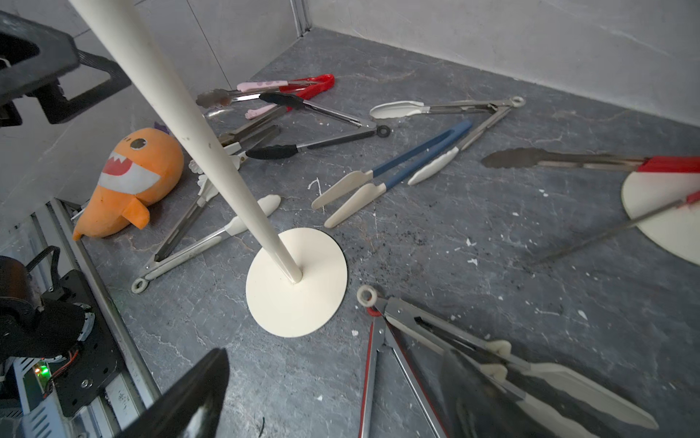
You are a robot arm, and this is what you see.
Prompt: Please report the left/right offset of the pole from the gripper.
Response: Left: 87 millimetres

Prompt: What's the vertical misalignment between the gripper heading and the pole, seen in the wrist cam?
Response: Up: 110 millimetres

Prompt: How much more must the gripper move forward for its fingers to be level with the pole?
Response: 53 millimetres

